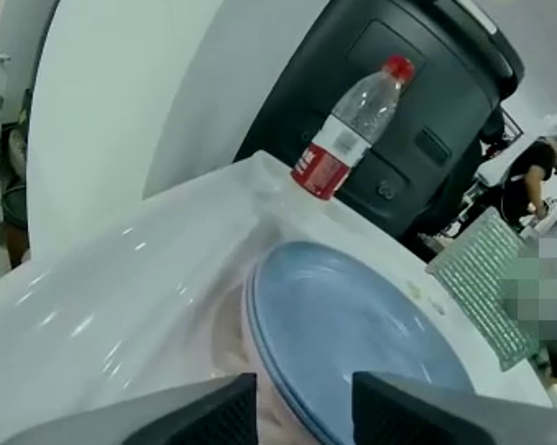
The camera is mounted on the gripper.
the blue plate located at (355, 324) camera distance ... 22.8 cm
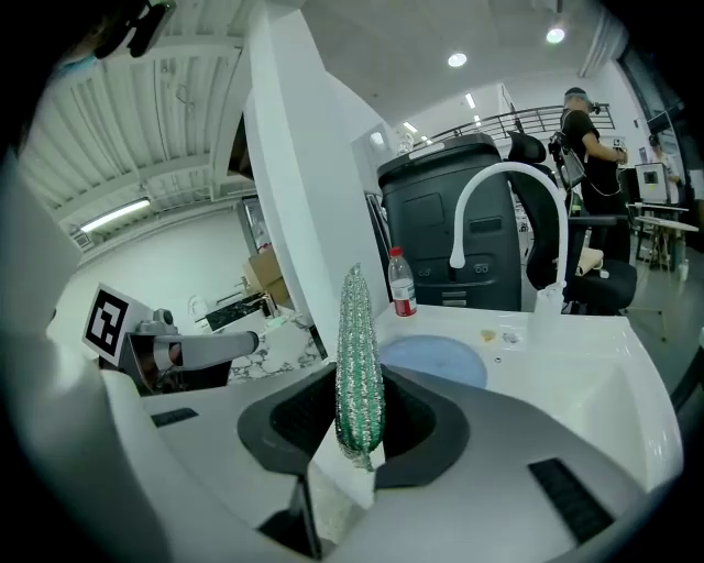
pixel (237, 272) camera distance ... 288.0 cm
